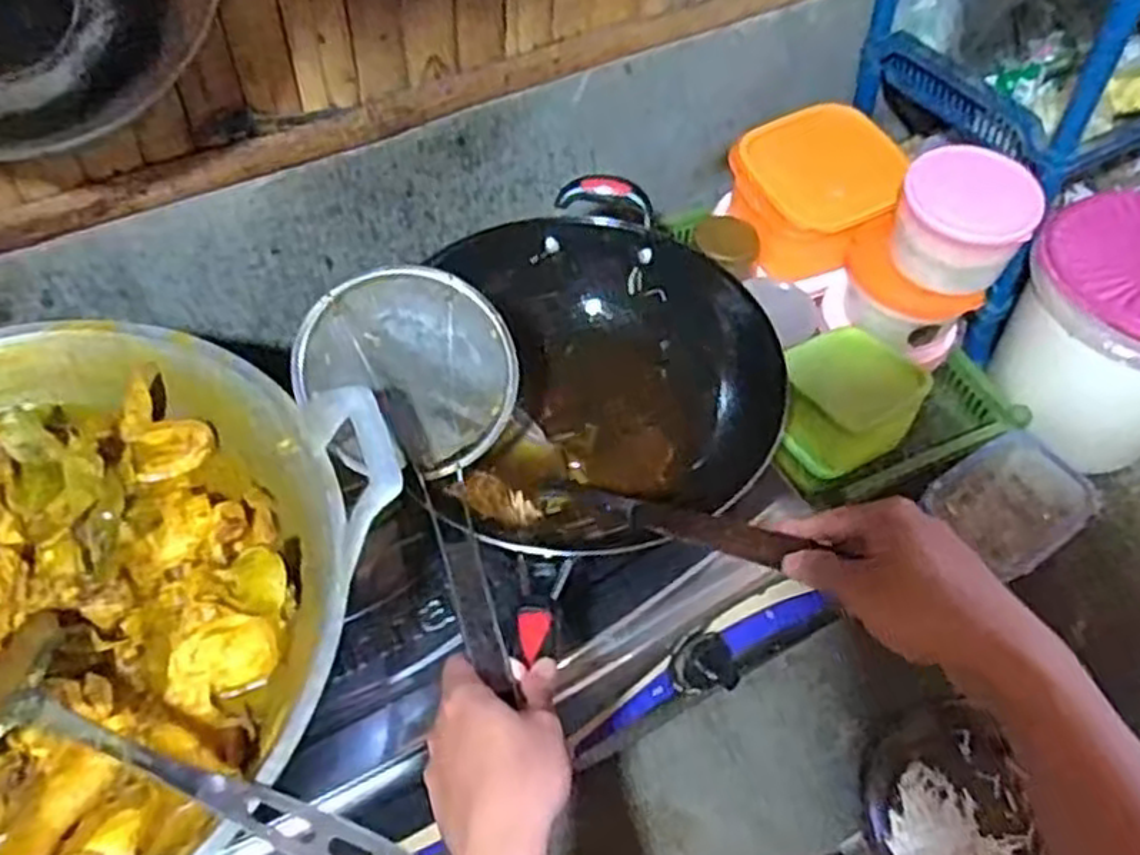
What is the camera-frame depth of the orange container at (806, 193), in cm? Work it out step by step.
Edge pixels: (727, 162), (908, 162)
Actual span parallel to the image plane ≈ 17.9 cm
Span in pixels = 908 - 727 = 181 px
Focal length ≈ 930 px
Depth = focal length × actual span / span in pixels = 930 × 17.9 / 181 = 92.0 cm
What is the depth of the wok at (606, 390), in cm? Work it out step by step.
Edge pixels: (606, 176), (606, 555)
Actual span parallel to the image plane ≈ 30.0 cm
Span in pixels = 555 - 176 = 379 px
Depth = focal length × actual span / span in pixels = 930 × 30.0 / 379 = 73.6 cm
